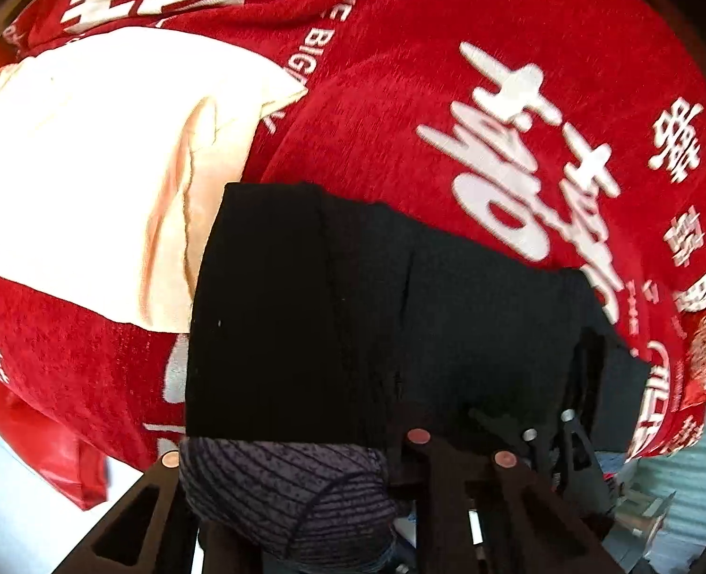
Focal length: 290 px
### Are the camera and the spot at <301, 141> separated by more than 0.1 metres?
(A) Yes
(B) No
(A) Yes

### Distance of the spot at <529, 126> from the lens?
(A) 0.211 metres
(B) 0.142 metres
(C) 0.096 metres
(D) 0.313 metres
(D) 0.313 metres

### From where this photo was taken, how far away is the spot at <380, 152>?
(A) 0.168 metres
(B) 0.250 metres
(B) 0.250 metres

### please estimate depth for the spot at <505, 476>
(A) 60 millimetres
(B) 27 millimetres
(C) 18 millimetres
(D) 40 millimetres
(A) 60 millimetres

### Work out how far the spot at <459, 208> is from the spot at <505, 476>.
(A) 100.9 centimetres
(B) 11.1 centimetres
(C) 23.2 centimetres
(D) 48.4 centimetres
(C) 23.2 centimetres

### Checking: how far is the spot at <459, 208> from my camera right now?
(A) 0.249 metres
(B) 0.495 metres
(A) 0.249 metres

